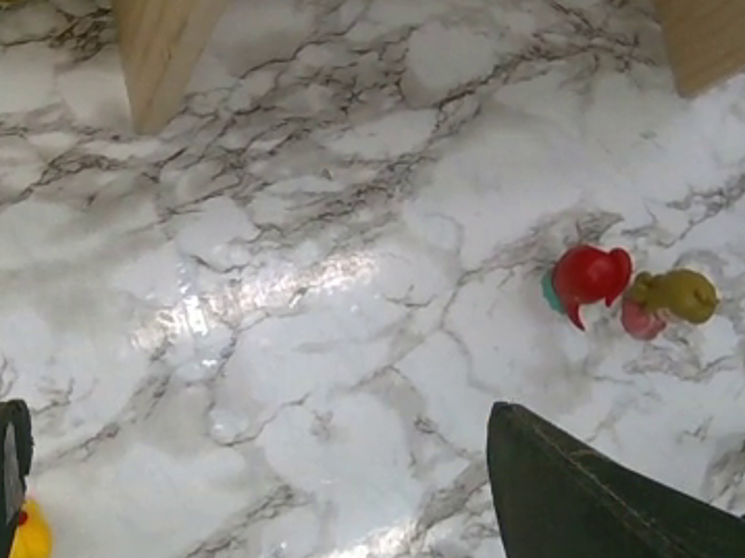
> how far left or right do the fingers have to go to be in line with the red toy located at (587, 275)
174 mm to the right.
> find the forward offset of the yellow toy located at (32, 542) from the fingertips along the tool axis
61 mm.
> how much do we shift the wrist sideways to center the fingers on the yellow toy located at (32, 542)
98 mm to the left.
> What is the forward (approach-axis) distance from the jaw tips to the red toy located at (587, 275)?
233 mm.
